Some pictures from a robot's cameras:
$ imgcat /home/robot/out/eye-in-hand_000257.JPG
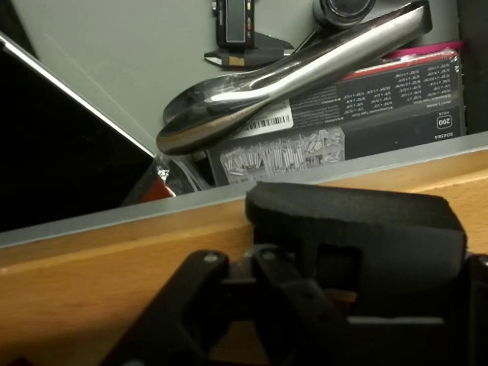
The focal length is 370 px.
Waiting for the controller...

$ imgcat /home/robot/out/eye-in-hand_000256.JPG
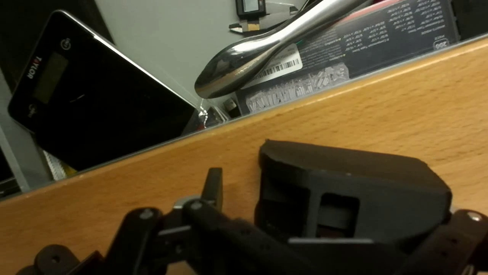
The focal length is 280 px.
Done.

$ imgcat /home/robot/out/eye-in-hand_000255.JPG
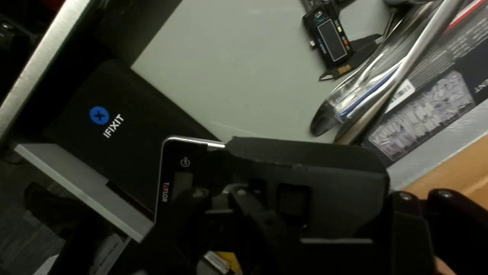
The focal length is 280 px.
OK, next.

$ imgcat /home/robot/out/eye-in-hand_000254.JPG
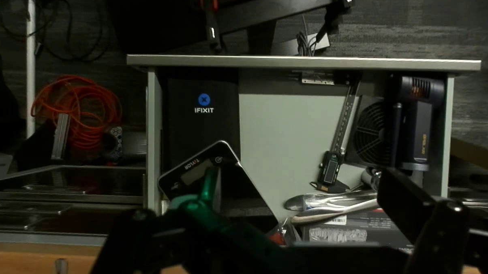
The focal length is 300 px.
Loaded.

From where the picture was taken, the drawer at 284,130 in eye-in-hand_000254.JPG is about 56.2 centimetres away.
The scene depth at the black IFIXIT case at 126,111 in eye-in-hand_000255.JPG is 31.9 centimetres.
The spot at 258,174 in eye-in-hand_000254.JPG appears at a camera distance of 57.1 centimetres.
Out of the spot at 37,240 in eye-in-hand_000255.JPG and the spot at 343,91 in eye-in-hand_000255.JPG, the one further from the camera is the spot at 37,240 in eye-in-hand_000255.JPG.
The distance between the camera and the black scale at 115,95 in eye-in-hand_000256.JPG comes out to 31.2 centimetres.
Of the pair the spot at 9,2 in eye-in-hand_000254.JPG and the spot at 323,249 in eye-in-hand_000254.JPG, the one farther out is the spot at 9,2 in eye-in-hand_000254.JPG.
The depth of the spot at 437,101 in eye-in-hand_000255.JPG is 28.9 centimetres.
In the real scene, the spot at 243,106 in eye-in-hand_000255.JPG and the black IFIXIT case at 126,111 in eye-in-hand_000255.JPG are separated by 13.5 centimetres, point to point.
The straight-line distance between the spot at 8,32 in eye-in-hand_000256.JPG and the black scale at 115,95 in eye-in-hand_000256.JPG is 15.3 centimetres.
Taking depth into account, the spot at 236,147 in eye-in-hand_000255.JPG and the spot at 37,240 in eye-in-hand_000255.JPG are 183.0 centimetres apart.
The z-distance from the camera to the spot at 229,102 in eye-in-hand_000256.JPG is 29.6 centimetres.
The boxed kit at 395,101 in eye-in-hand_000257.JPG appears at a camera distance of 28.8 centimetres.
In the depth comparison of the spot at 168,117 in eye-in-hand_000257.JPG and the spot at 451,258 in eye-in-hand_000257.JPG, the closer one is the spot at 451,258 in eye-in-hand_000257.JPG.
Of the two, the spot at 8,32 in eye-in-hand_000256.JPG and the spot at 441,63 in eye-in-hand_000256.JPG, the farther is the spot at 8,32 in eye-in-hand_000256.JPG.
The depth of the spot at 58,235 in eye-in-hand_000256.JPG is 21.6 centimetres.
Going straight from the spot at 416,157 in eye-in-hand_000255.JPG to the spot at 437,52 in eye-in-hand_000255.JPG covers 10.5 centimetres.
